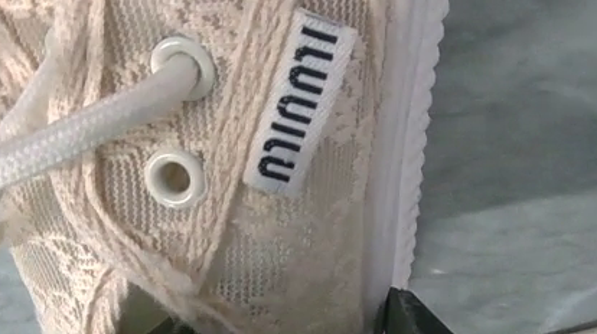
Estimate the actual length of the small white label.
=> around 1.1 inches
Estimate the distance that separates the small white label at x=315, y=58 and the sneaker at x=179, y=32.
=> 0.8 inches or so.
